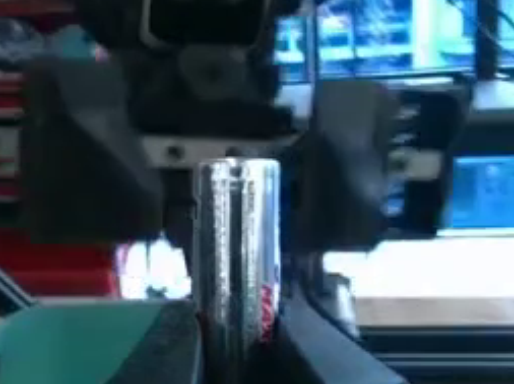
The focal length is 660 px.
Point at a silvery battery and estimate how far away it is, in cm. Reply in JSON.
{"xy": [234, 248], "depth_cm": 9.8}
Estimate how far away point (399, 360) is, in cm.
48.1
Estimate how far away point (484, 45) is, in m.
1.22
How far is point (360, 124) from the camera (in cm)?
19.8
